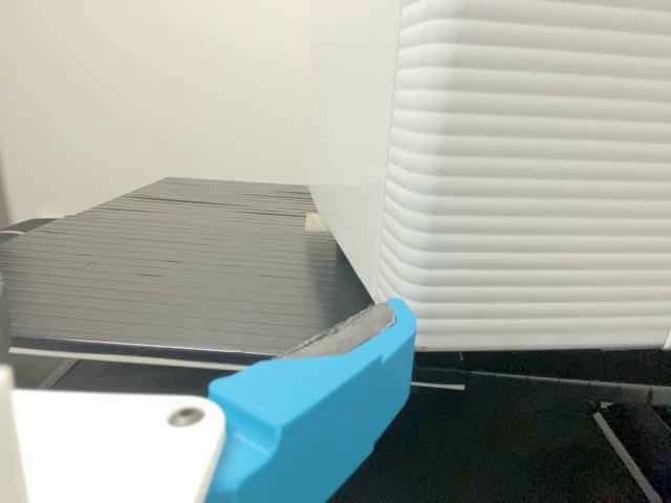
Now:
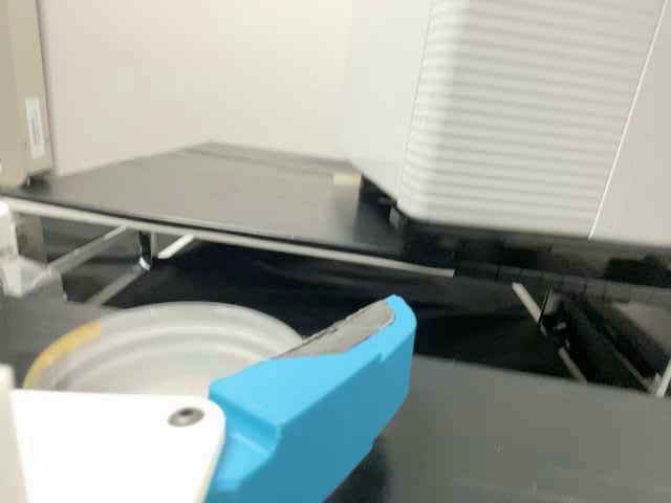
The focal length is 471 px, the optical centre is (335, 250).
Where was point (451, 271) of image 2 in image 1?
[461, 386]
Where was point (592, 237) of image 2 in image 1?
[665, 343]
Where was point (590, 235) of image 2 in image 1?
[664, 346]
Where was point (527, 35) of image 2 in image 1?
[559, 64]
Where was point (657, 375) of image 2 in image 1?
out of view
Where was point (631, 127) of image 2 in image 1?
out of view
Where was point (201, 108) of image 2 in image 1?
[158, 139]
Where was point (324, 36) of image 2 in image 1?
[287, 48]
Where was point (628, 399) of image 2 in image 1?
out of view
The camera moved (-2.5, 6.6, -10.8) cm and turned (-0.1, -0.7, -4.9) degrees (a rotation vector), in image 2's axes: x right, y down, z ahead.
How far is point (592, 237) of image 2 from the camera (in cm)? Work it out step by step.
Match in image 1: (665, 343)
Lens distortion: small
With the camera's turn undone = (665, 343) rotated by (0.1, 0.7, 4.9) degrees = (664, 371)
Shift in y = 371 - 237 = 134 px
Pixels from centre = 371 - 250 = 121 px
Depth = (focal length * move down - pixels from centre * move ahead) / shift = (471 * 6.6 - 121 * (-10.8)) / 134 = (3108.6 - (-1306.8)) / 134 = 4415.4 / 134 = 33.0 cm
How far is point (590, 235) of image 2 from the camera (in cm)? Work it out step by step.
Match in image 1: (664, 346)
Lens distortion: small
With the camera's turn undone = (664, 346) rotated by (0.1, 0.7, 4.9) degrees = (663, 374)
Shift in y = 374 - 235 = 139 px
Pixels from centre = 374 - 250 = 124 px
Depth = (focal length * move down - pixels from centre * move ahead) / shift = (471 * 6.6 - 124 * (-10.8)) / 139 = (3108.6 - (-1339.2)) / 139 = 4447.8 / 139 = 32.0 cm
